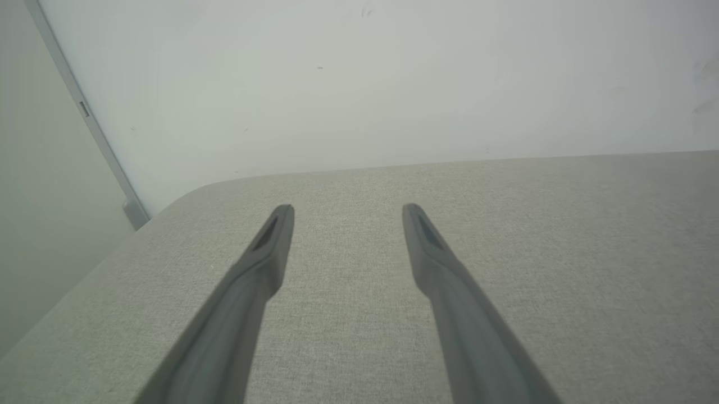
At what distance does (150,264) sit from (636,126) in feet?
3.177

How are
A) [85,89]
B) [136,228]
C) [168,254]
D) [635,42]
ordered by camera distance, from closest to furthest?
[168,254] → [635,42] → [85,89] → [136,228]

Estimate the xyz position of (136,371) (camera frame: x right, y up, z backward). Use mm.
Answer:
(-180, -143, -208)

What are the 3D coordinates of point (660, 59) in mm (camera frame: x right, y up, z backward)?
(631, 284, -539)

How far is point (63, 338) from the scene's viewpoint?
9.70 inches

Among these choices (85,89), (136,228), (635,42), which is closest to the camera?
(635,42)

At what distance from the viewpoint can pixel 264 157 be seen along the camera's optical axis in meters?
0.721

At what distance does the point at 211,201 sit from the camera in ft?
1.491

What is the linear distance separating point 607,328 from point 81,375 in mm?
420

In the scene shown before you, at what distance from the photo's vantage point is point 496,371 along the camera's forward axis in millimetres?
52

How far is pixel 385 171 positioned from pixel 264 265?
1.307ft

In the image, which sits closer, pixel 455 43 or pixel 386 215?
pixel 386 215

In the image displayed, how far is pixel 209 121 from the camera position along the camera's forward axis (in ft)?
2.230

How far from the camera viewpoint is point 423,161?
0.684m

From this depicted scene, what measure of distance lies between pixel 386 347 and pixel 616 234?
259 millimetres

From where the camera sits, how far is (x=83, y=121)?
0.659 meters

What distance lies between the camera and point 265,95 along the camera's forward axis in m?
0.637

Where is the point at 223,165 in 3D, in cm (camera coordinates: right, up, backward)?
(-37.7, 7.9, -74.5)

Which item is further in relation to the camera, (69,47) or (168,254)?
(69,47)

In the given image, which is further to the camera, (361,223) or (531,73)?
(531,73)

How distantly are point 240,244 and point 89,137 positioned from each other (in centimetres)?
69.4

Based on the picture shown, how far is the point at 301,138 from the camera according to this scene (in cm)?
68.5

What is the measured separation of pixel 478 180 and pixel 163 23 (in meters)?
0.715
